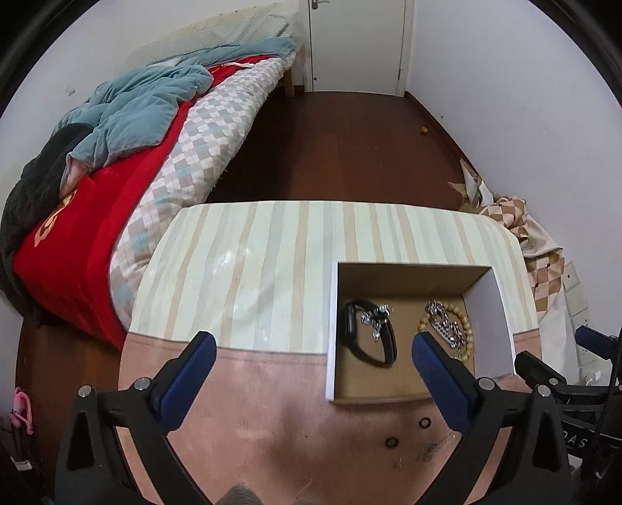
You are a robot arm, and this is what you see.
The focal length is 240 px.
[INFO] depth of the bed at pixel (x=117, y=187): 330 millimetres
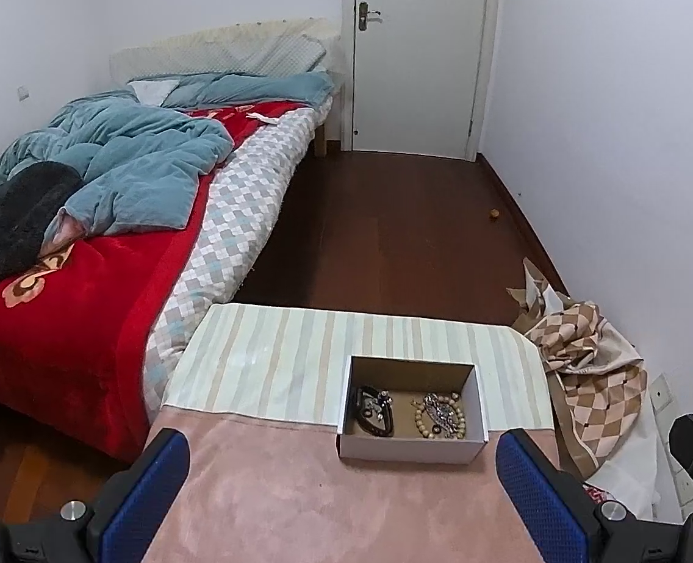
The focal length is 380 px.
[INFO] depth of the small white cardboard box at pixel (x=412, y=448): 412 millimetres
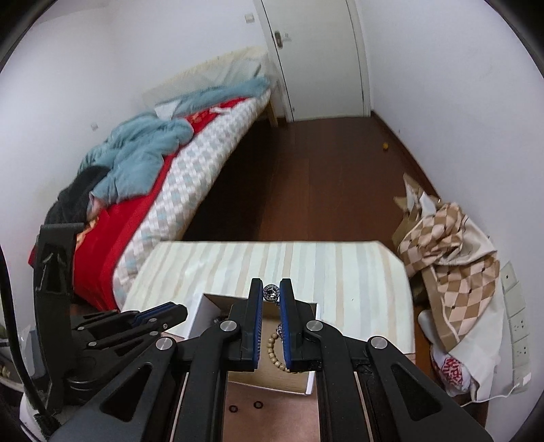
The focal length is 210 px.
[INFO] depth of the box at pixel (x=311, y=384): 187 millimetres
